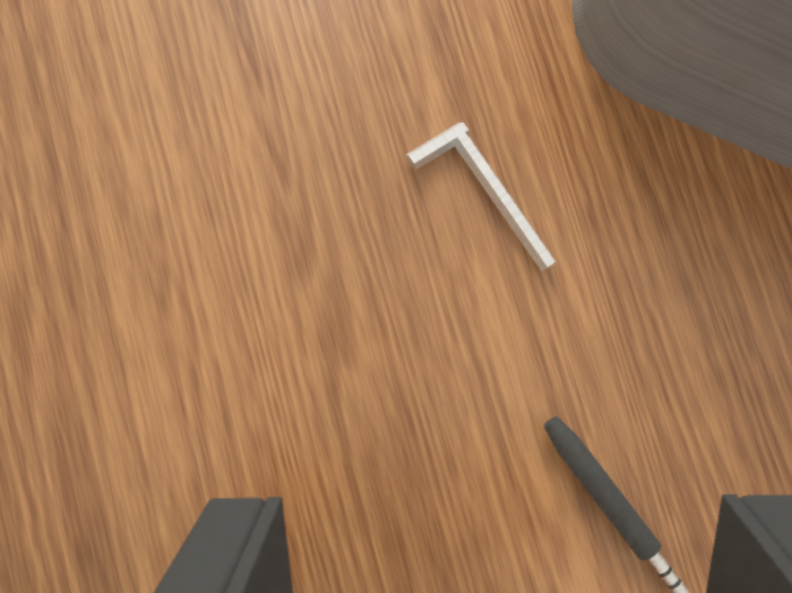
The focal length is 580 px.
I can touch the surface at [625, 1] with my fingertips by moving 1.3in right, 3.8in up and 2.8in forward.
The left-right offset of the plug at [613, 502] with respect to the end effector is 1.2in right.
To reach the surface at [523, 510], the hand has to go right.
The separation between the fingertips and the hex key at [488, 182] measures 3.4in.
